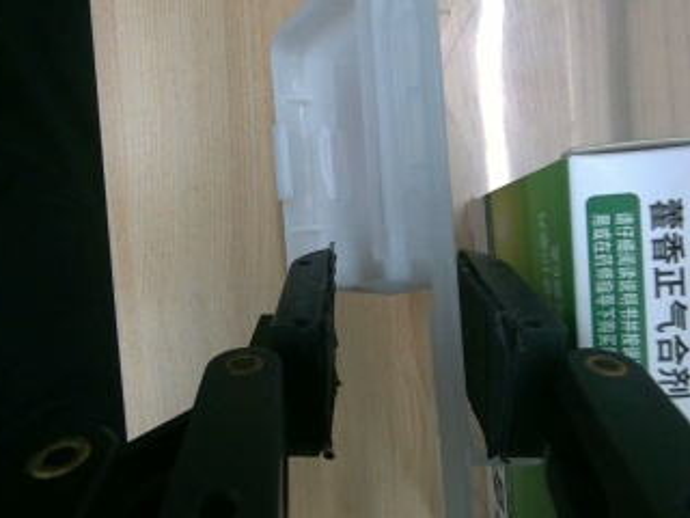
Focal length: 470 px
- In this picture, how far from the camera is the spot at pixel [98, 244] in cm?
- about 24.4 cm
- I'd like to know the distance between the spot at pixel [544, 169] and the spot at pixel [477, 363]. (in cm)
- about 4.0 cm
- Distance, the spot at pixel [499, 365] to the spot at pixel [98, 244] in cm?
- about 22.9 cm
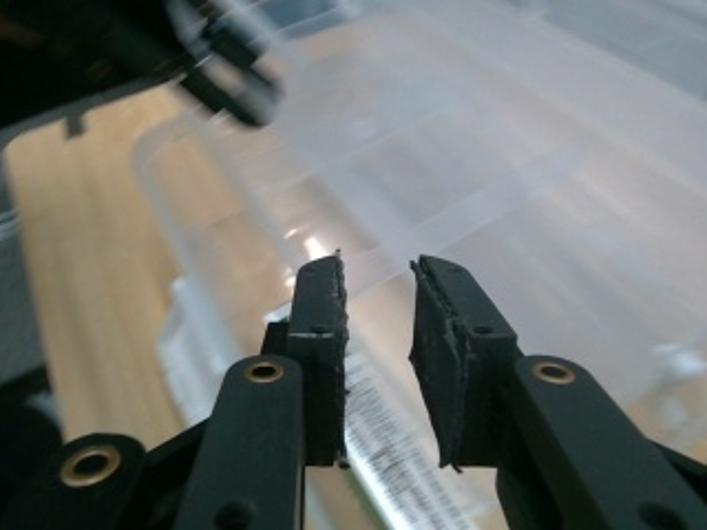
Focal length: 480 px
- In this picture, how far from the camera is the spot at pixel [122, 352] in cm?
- about 33.0 cm
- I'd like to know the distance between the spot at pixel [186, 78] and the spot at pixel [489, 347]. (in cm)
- about 16.9 cm
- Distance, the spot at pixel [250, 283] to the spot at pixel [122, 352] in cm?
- about 10.2 cm
